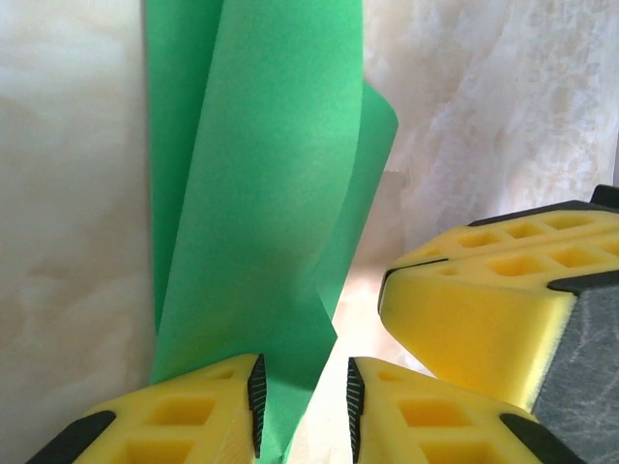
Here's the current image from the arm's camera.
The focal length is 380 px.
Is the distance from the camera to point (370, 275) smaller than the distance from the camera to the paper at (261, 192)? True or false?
False
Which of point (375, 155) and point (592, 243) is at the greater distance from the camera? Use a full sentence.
In this photo, of point (375, 155) and point (592, 243), the more distant one is point (375, 155).
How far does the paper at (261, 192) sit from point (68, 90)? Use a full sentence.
Point (68, 90) and the paper at (261, 192) sit about 35 millimeters from each other.
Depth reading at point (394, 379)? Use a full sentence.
The estimated depth of point (394, 379) from the camera is 78 millimeters.
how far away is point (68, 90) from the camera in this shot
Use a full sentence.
Point (68, 90) lies at roughly 60 millimeters from the camera.
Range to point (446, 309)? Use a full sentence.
The picture puts point (446, 309) at a depth of 85 millimeters.
